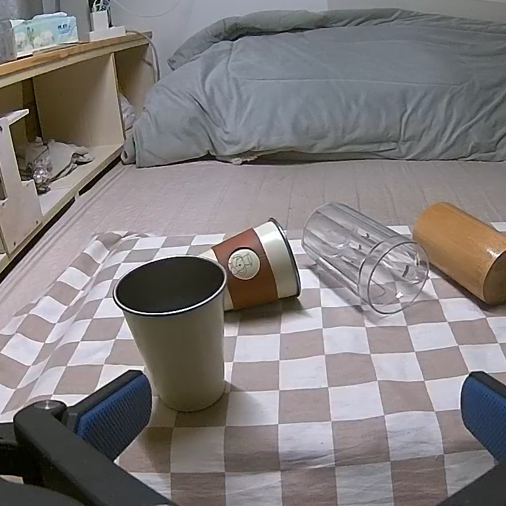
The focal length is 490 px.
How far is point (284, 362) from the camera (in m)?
0.424
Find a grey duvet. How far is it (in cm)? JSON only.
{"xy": [385, 83], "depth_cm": 116.8}
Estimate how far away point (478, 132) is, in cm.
116.3
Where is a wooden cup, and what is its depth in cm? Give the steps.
Pixel: (462, 246)
Opposite edges: (450, 278), (488, 225)
Span in pixels = √((488 − 450)² + (278 − 225)²) = 65 px
Real span ≈ 6.9 cm
Depth = focal length × real span ÷ span in pixels = 490 × 6.9 ÷ 65 = 52.0 cm
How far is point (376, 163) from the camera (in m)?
1.163
